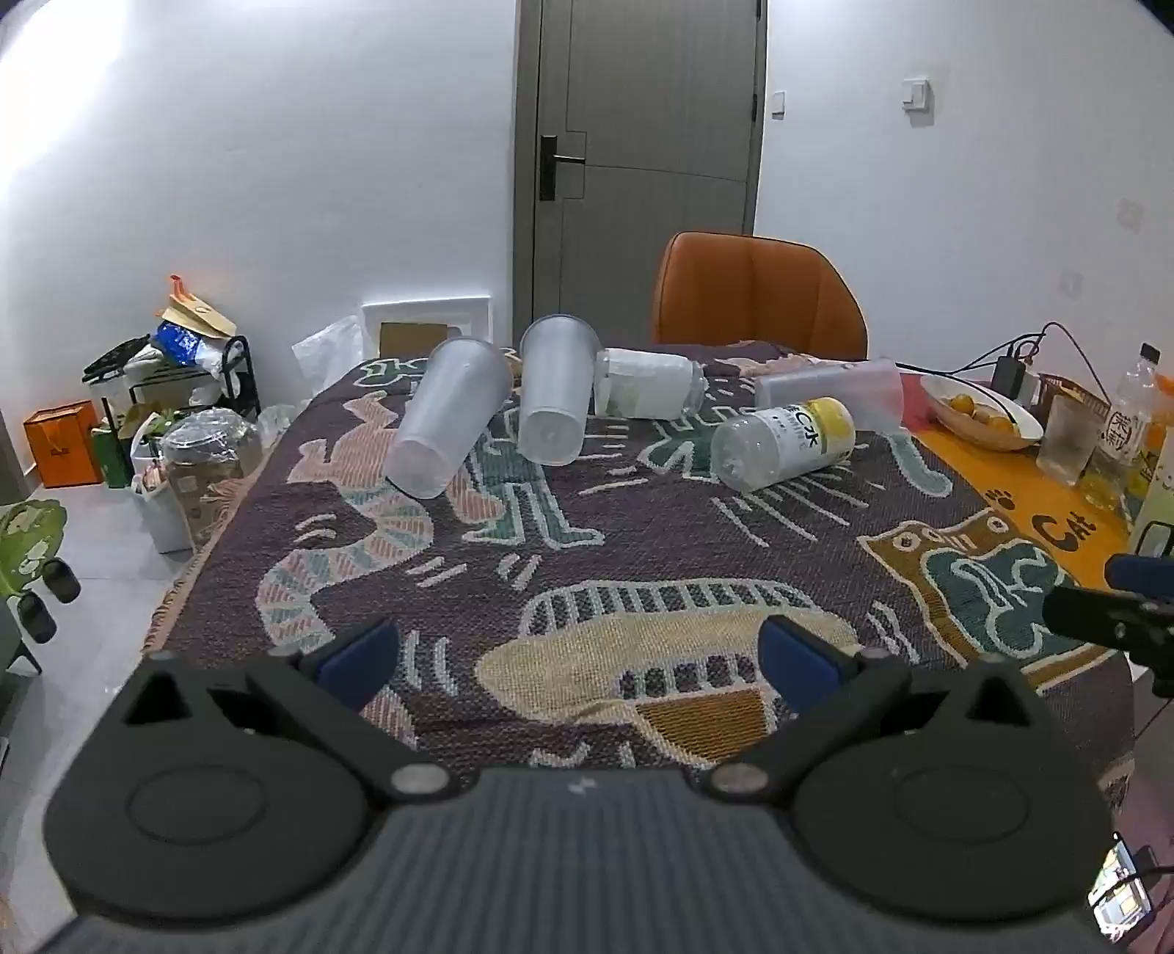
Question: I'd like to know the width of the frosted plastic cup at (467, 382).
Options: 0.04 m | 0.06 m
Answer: 0.06 m

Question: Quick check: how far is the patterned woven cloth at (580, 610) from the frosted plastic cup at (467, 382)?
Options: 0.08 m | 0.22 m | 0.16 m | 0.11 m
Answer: 0.22 m

